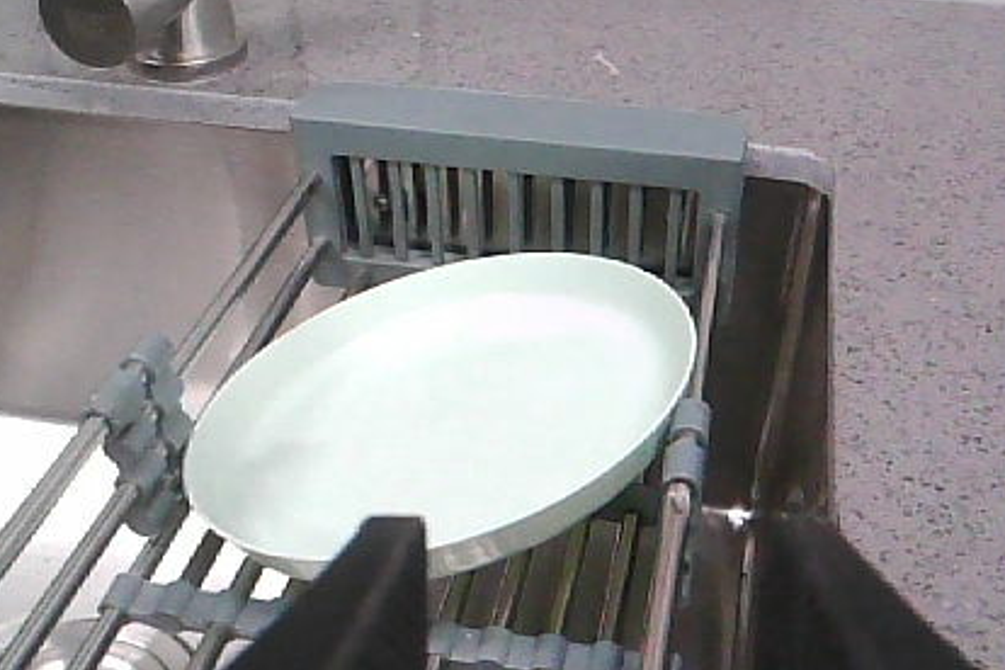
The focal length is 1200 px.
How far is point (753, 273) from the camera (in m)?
0.514
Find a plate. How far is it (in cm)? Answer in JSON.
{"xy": [489, 396], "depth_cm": 44.9}
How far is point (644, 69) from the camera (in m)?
0.563
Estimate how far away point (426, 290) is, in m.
0.502
